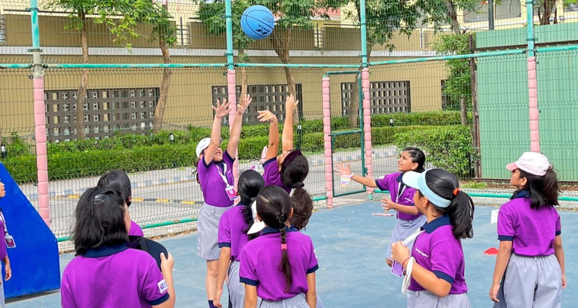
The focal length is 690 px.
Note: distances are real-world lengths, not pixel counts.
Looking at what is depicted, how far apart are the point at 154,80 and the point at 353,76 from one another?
552 centimetres

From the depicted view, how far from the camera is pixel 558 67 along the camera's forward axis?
479 inches

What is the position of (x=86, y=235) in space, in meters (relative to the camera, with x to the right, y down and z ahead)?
(-0.86, 0.35, 2.93)

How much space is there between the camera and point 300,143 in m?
17.0

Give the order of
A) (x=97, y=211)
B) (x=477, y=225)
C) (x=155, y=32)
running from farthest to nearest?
(x=155, y=32) → (x=477, y=225) → (x=97, y=211)

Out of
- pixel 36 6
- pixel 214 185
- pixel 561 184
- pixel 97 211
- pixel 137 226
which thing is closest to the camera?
pixel 97 211

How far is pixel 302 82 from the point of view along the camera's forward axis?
16656mm

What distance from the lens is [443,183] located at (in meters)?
3.57

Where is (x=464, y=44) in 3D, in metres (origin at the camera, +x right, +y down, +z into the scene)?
(3.88, -2.44, 15.22)

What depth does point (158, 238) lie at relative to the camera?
31.5 ft

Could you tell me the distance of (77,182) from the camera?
15.0 meters

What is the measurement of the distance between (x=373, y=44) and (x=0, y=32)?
7974 mm

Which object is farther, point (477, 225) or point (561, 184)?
point (561, 184)

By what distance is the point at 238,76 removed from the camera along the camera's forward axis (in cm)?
1609

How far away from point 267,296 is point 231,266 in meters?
1.18

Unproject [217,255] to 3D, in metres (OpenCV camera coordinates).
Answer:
(-0.63, 0.90, 6.12)

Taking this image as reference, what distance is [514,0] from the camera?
13570 mm

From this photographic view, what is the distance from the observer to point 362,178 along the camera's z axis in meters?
6.35

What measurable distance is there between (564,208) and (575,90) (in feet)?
8.01

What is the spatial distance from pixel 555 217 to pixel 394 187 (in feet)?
6.28

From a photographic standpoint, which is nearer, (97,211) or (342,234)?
(97,211)

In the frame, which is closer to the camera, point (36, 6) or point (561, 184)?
point (36, 6)

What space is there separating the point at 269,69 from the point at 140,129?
284cm
